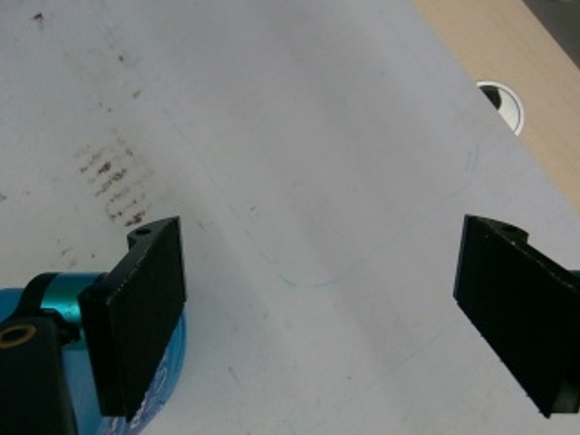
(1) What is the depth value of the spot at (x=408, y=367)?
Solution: 27.1 cm
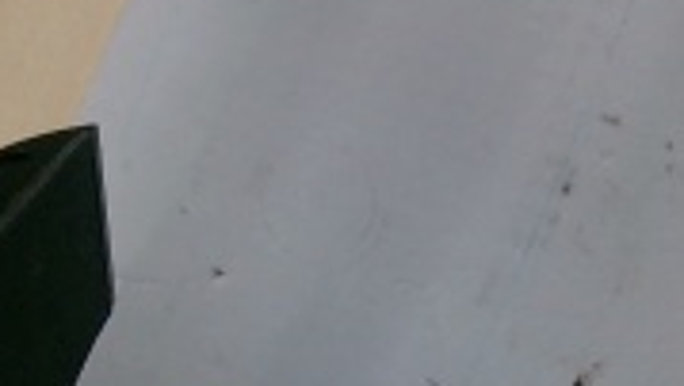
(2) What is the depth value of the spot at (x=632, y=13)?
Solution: 31.8 cm
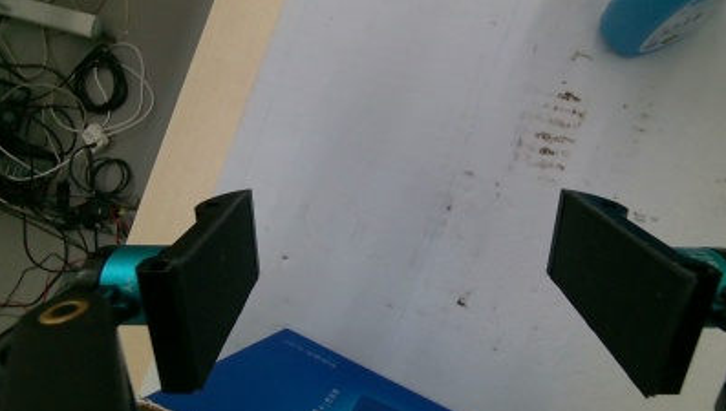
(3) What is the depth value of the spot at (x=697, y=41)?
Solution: 28.2 cm
